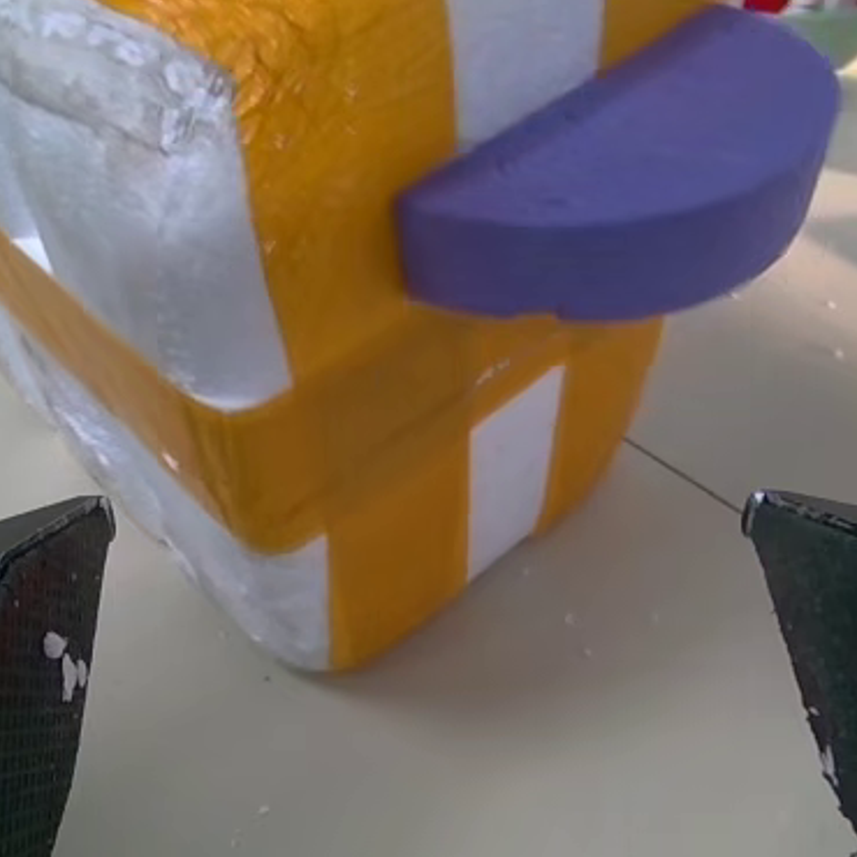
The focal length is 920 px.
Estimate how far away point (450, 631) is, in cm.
29.9
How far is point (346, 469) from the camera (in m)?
0.207
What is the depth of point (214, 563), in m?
0.263
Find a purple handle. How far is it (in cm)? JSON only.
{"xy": [619, 142], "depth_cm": 16.5}
